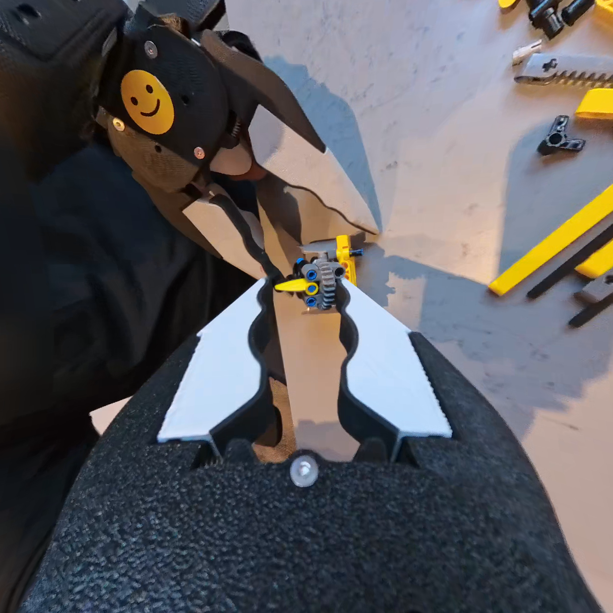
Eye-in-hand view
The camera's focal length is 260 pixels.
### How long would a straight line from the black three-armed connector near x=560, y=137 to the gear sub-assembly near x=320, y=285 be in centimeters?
12.6 centimeters

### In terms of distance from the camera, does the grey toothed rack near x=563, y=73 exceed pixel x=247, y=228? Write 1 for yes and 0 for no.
0

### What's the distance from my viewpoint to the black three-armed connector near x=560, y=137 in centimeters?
11.4 centimeters

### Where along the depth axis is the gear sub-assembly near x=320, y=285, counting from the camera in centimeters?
14.0 centimeters

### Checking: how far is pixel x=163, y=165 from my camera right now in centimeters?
14.8 centimeters

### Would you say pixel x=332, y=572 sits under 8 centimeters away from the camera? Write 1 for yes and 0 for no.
1

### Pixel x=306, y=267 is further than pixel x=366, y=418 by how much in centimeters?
7.0 centimeters

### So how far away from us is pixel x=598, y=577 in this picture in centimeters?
14.0 centimeters

